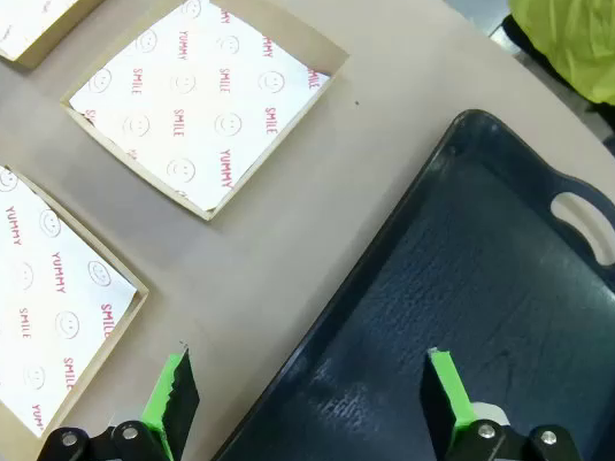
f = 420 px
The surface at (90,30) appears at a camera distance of 10.6 inches.
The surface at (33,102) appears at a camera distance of 9.9 inches.
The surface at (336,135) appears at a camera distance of 11.0 inches.
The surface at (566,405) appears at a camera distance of 10.2 inches.
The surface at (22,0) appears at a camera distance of 10.4 inches.
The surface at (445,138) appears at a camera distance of 10.1 inches.
